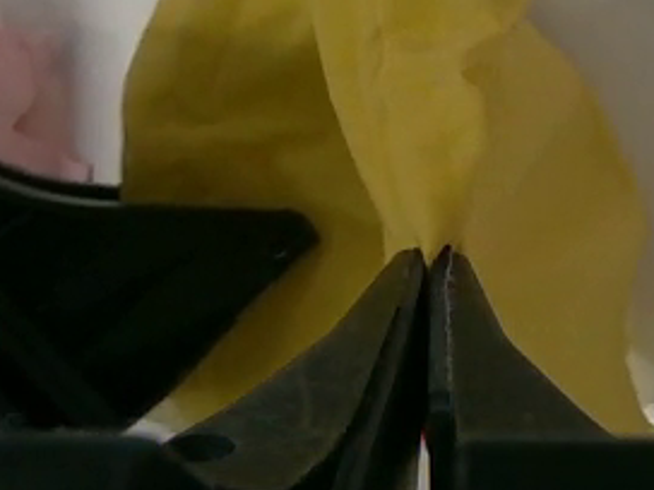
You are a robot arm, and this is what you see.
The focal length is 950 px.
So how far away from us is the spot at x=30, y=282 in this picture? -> 26.4 cm
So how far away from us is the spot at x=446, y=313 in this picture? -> 11.4 cm
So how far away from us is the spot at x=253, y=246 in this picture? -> 29.1 cm
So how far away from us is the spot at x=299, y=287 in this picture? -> 30.4 cm
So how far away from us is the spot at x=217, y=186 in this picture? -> 30.1 cm
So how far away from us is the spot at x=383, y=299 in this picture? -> 12.1 cm
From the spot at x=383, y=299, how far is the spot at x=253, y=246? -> 17.3 cm
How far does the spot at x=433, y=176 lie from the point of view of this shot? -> 16.0 cm
